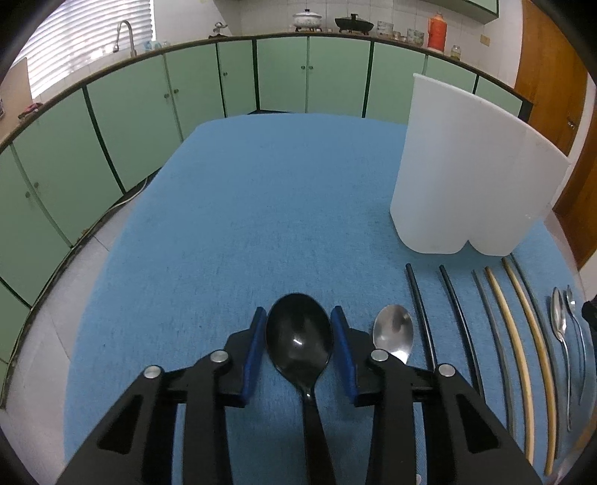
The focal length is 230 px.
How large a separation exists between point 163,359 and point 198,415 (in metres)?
0.09

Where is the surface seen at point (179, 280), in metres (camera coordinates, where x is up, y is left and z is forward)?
(-0.019, 0.083, 0.144)

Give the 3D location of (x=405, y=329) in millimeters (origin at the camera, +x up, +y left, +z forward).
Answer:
(-44, -61, 116)

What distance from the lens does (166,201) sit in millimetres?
198

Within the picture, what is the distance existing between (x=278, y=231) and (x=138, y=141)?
128.3 centimetres

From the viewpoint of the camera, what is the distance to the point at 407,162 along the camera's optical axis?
0.14 meters

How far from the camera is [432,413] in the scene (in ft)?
0.17

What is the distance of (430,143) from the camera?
107 millimetres

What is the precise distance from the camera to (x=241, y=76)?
135.4 cm

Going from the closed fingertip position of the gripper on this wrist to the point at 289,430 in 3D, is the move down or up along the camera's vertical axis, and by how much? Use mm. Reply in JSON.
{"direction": "down", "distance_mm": 55}

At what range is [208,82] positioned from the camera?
1120 millimetres

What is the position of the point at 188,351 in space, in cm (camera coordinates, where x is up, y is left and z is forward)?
(-5.8, 6.5, 11.4)

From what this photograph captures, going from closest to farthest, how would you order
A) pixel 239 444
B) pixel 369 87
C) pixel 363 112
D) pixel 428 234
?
pixel 239 444, pixel 428 234, pixel 369 87, pixel 363 112

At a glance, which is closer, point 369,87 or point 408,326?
point 408,326

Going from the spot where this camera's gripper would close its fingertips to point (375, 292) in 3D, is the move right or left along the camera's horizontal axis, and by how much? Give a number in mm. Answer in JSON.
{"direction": "right", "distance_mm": 50}

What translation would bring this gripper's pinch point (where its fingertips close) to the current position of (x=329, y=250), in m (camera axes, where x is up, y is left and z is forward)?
(0.037, -0.022, 0.031)

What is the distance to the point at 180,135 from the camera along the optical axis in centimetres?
115.8

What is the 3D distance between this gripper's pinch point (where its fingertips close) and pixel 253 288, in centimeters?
3.3

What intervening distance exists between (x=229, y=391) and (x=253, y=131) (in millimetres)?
324

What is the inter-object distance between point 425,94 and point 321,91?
1.75m

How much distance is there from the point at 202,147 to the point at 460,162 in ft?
0.97

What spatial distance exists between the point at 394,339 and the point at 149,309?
15.7 cm

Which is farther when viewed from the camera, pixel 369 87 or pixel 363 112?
pixel 363 112

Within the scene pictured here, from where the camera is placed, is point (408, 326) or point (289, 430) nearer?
point (289, 430)

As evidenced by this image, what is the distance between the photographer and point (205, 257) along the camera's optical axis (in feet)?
0.51

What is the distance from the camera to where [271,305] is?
5.31 inches

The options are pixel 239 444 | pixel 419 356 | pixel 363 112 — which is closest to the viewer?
pixel 239 444
